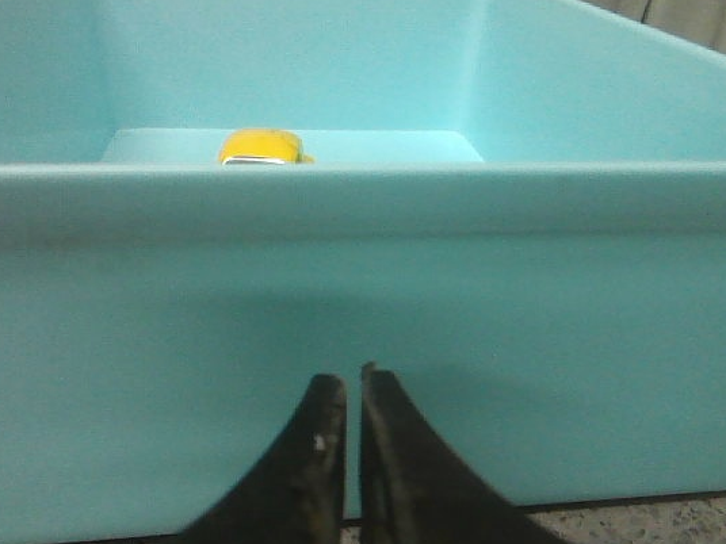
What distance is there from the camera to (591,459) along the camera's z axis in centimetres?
17.0

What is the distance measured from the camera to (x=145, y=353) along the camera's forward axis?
0.432 feet

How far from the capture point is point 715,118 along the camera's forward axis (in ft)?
0.698

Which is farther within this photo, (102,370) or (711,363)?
(711,363)

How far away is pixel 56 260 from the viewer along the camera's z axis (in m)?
0.118

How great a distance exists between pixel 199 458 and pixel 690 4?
63.1 centimetres

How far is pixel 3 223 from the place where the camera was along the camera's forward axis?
0.112 meters

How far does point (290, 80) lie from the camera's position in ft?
1.303

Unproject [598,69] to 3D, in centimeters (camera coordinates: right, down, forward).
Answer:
(9.7, -8.4, 27.8)

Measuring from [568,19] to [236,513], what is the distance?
0.293m

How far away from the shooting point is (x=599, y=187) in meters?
0.124

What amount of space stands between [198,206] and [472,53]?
0.327 metres

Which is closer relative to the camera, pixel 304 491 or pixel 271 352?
pixel 304 491

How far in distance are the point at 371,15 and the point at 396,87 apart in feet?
0.148

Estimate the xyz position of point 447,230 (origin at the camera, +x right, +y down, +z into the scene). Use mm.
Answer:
(16, -8, 125)

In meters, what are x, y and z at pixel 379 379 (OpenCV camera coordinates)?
(0.003, 0.018, 0.109)

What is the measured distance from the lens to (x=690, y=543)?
6.98 inches

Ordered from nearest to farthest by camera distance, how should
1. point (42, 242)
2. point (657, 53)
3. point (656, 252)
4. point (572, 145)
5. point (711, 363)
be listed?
point (42, 242) → point (656, 252) → point (711, 363) → point (657, 53) → point (572, 145)

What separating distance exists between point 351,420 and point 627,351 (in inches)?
3.11

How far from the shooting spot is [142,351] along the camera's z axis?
13.1 cm

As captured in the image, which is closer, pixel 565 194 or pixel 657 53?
pixel 565 194

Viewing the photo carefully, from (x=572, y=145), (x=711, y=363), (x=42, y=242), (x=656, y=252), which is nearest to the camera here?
(x=42, y=242)

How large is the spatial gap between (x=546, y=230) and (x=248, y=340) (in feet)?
0.204
